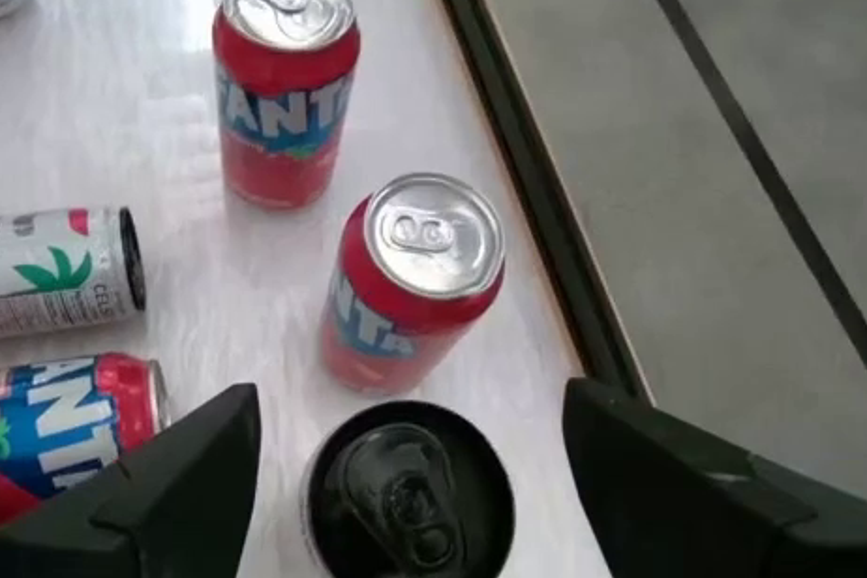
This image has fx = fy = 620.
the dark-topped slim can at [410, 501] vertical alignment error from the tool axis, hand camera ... Down by 2 in
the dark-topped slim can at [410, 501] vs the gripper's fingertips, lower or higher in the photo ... Lower
